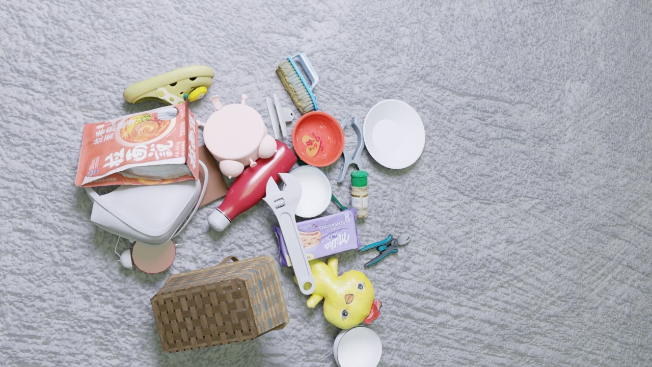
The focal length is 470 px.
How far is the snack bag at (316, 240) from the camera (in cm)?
107.4
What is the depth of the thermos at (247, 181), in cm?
102.1
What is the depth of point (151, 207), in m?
0.887
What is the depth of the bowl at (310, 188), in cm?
106.8
